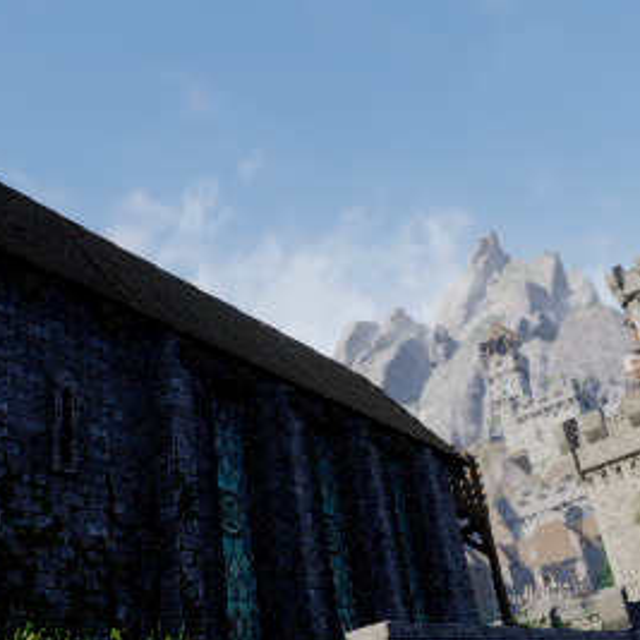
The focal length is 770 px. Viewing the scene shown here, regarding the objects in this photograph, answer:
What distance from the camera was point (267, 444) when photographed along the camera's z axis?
15.3 m

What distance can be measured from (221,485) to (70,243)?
4.98 meters

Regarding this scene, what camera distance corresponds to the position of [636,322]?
197ft

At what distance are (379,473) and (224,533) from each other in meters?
5.26

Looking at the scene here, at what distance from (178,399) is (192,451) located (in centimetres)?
92

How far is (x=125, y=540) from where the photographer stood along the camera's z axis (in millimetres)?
11974

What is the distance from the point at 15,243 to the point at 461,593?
13791mm

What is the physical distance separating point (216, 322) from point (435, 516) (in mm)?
7665

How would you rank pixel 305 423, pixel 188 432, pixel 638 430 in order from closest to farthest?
pixel 188 432, pixel 305 423, pixel 638 430

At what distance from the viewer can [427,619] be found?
17917mm

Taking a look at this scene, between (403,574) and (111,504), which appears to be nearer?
(111,504)

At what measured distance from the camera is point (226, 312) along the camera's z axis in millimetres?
18517

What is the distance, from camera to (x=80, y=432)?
12172 mm

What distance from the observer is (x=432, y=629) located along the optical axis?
8.68 metres

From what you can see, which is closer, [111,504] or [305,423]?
[111,504]

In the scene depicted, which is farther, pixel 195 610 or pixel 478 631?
pixel 195 610

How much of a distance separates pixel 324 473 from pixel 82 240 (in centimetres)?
666

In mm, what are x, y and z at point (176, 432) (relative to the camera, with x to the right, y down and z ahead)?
(-2174, 1851, 13108)

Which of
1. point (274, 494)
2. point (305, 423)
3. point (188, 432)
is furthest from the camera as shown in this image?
point (305, 423)

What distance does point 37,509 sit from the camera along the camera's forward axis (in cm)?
1106

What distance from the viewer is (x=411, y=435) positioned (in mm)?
19867

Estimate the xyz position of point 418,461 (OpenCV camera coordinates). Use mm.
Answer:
(2729, 3853, 20487)

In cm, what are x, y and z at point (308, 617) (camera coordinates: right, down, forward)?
(-12, 531, 1385)
